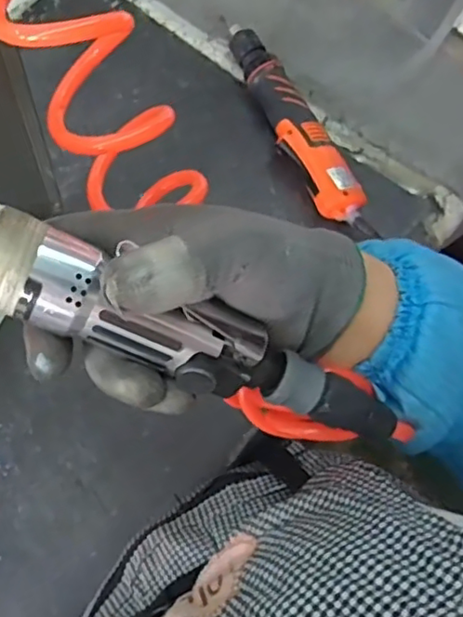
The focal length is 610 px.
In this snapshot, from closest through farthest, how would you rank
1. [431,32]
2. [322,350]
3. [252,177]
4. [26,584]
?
[322,350] → [26,584] → [252,177] → [431,32]

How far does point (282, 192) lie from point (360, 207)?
8.3 cm

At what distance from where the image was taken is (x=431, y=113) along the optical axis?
0.701 m

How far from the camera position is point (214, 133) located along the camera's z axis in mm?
671

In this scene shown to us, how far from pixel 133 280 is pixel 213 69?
1.793ft

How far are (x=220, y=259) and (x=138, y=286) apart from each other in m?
0.038

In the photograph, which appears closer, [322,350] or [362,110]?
[322,350]

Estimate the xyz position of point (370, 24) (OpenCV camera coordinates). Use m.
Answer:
(0.167, -0.349, 0.754)

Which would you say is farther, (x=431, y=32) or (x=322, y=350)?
(x=431, y=32)

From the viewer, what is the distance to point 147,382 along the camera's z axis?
0.849 ft

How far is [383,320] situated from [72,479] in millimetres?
356

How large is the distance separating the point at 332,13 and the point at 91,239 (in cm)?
60.8

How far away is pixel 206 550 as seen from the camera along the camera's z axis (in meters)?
0.421

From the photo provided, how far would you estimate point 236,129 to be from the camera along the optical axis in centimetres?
67.1

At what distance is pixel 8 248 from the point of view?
0.230m

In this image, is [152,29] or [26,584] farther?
[152,29]

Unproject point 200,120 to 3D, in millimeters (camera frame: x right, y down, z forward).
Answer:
(-36, -211, 672)

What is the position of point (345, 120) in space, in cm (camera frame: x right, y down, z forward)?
(12.6, -21.3, 69.5)

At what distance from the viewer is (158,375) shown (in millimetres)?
267

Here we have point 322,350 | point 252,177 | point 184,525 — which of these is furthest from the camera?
point 252,177

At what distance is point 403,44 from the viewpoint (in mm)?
756

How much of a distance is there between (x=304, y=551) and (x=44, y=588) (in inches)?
13.06

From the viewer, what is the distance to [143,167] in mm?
660
